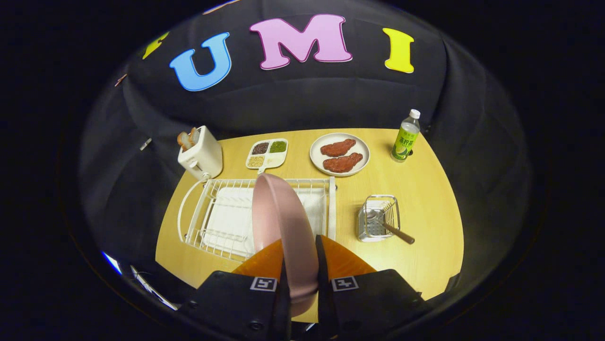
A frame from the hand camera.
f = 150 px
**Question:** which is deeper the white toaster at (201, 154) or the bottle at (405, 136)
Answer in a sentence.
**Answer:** Of the white toaster at (201, 154) and the bottle at (405, 136), the one with the larger depth is the white toaster.

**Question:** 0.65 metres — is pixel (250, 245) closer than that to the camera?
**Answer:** Yes.

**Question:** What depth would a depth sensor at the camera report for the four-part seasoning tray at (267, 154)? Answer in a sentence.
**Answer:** From where the picture was taken, the four-part seasoning tray at (267, 154) is about 0.544 metres away.

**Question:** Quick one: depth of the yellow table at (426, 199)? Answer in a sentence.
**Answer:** From the lens, the yellow table at (426, 199) is about 0.361 metres away.

